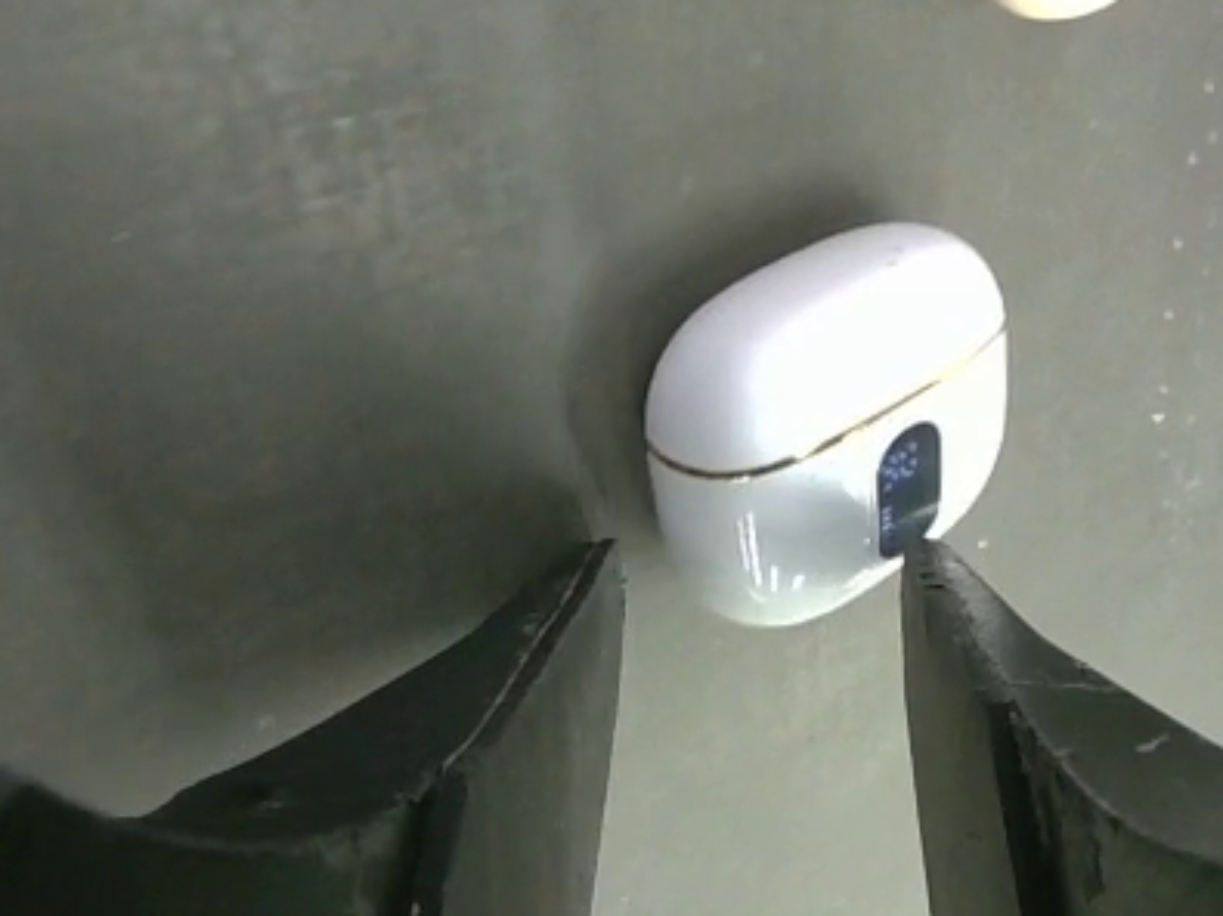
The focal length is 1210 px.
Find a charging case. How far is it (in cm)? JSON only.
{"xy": [831, 397], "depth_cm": 13.7}
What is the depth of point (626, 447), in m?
0.15
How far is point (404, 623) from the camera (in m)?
0.14
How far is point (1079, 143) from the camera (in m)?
0.19
